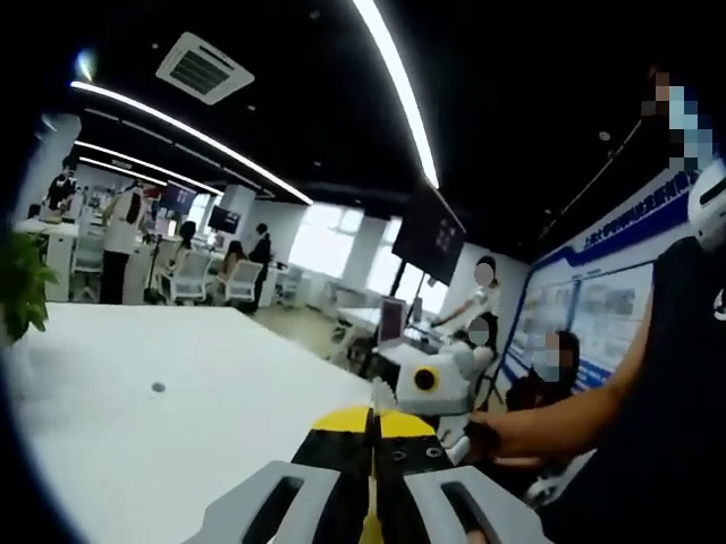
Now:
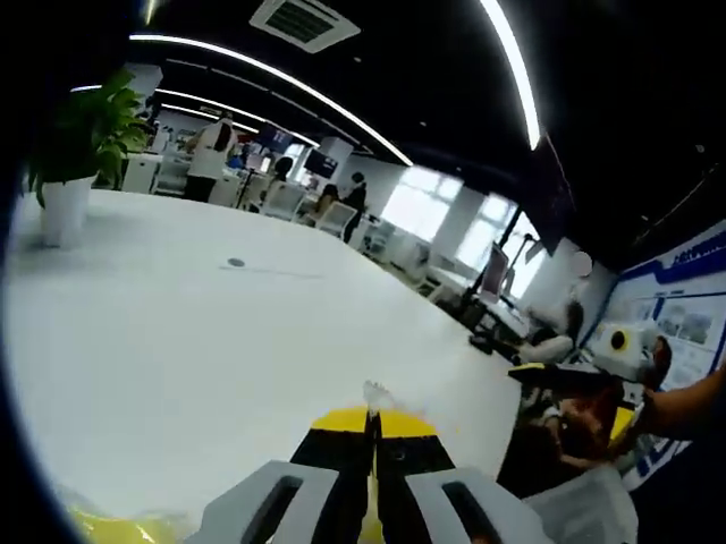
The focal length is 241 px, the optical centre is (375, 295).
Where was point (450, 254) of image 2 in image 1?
[361, 285]
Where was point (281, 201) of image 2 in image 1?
[189, 269]
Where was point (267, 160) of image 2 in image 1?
[173, 223]
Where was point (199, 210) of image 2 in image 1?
[118, 319]
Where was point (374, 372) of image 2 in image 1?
hidden
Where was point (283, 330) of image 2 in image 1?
[210, 446]
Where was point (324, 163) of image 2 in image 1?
[227, 219]
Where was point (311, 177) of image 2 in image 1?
[216, 235]
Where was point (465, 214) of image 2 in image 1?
[370, 243]
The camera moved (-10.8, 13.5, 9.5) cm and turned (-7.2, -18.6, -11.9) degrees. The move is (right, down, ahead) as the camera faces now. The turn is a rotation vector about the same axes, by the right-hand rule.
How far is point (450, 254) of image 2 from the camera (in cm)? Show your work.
In image 1: (361, 285)
Lens distortion: small
With the camera's turn undone = (361, 285) rotated by (7.2, 18.6, 11.9) degrees = (447, 259)
Shift in y = 259 - 254 = 5 px, too small to triangulate
Depth by eye: about 459.3 cm
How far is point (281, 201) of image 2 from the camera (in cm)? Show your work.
In image 1: (189, 269)
Lens distortion: too large to triangulate
Depth by eye: about 230.2 cm
